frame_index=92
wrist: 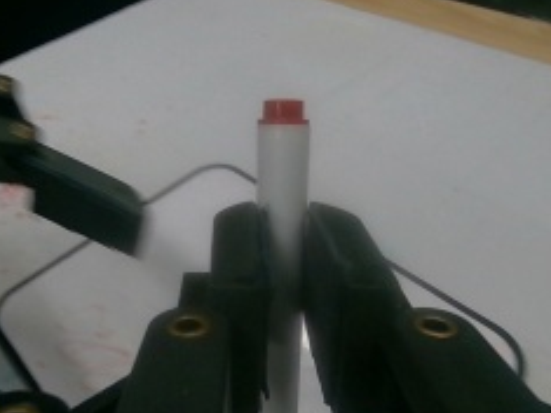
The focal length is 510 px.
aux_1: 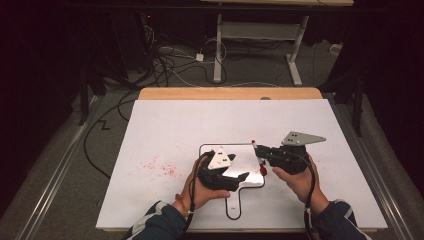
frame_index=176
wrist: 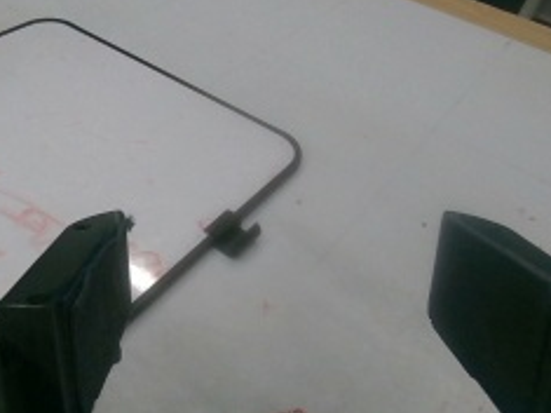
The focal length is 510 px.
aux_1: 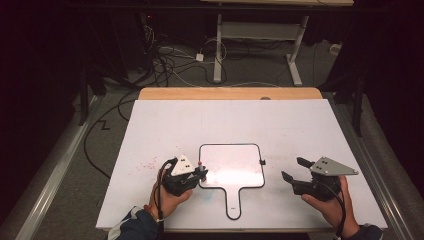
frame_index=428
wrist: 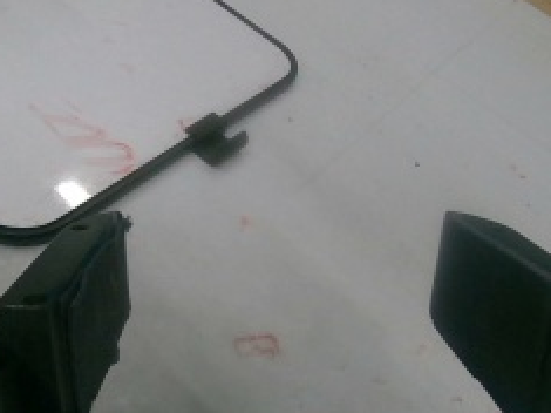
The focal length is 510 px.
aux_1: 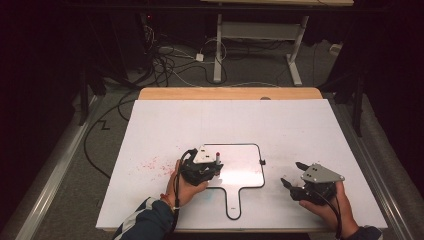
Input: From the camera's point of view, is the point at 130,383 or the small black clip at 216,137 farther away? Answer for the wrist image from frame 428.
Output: Of the small black clip at 216,137 and the point at 130,383, the one farther from the camera is the small black clip at 216,137.
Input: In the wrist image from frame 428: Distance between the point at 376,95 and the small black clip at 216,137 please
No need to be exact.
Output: The straight-line distance between the point at 376,95 and the small black clip at 216,137 is 10 cm.
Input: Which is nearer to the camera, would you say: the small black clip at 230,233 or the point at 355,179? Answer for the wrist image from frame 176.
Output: Of the two, the small black clip at 230,233 and the point at 355,179, the one nearest the camera is the small black clip at 230,233.
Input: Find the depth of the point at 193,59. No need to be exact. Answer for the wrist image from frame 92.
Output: The depth of the point at 193,59 is 41 cm.
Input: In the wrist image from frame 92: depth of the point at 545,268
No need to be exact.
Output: The estimated depth of the point at 545,268 from the camera is 24 cm.
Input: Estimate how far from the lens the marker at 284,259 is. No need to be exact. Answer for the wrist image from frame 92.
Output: The marker at 284,259 appears at a camera distance of 10 cm.
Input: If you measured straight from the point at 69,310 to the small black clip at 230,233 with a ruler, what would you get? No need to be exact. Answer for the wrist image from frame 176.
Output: Measured in 3D, the distance from the point at 69,310 to the small black clip at 230,233 is 15 cm.
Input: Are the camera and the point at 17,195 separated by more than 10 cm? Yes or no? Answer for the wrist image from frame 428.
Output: Yes.
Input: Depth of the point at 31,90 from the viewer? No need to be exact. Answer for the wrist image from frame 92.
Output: From the lens, the point at 31,90 is about 40 cm away.
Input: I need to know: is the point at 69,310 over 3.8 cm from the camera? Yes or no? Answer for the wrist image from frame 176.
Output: Yes.
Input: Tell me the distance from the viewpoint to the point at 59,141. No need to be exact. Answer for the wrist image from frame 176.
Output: Measured from the camera, the point at 59,141 is 24 cm away.
